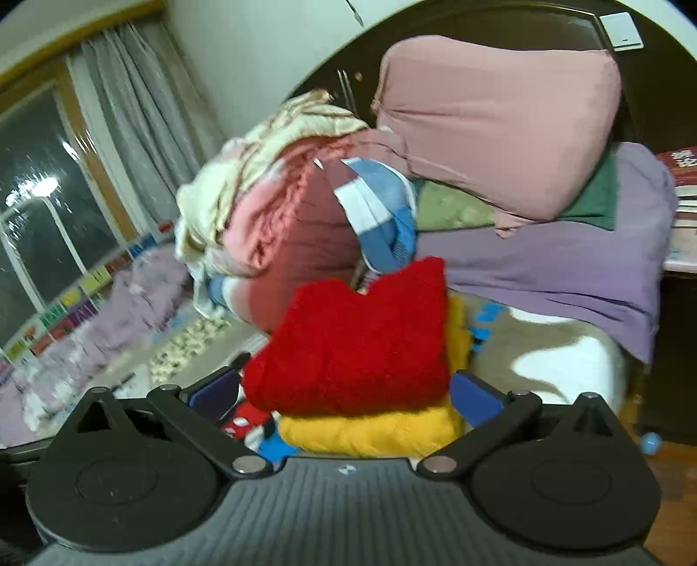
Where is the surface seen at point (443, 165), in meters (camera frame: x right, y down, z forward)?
(0.161, -0.210, 0.484)

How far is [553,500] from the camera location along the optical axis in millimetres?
40

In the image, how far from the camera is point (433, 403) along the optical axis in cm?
23.4

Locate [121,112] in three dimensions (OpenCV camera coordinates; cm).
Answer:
(-124.7, -101.1, 127.1)

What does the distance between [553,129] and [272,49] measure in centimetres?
114.4

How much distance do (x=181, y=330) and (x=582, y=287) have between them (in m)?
1.100

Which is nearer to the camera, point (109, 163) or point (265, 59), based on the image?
point (265, 59)

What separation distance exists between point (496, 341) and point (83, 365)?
1.575m

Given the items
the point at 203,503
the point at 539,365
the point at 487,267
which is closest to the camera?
the point at 203,503

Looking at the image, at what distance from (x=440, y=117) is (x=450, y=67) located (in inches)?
4.20

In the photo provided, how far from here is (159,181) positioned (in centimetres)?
148.9

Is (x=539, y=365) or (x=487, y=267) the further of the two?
(x=487, y=267)

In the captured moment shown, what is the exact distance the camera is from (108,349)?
3.804 ft

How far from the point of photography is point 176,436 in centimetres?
6.6

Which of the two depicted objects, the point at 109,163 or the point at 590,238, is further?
the point at 109,163

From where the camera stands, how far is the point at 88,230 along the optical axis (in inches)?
53.73

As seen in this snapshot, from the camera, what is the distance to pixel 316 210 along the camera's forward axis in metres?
0.518

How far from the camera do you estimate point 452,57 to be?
1.478ft

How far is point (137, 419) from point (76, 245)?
1.895 metres

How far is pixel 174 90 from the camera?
143.3cm

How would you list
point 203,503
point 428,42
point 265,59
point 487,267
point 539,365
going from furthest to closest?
1. point 265,59
2. point 428,42
3. point 487,267
4. point 539,365
5. point 203,503

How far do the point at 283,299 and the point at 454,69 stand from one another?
20.00 inches

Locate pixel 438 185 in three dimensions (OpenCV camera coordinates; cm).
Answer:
(15.3, -17.8, 49.5)
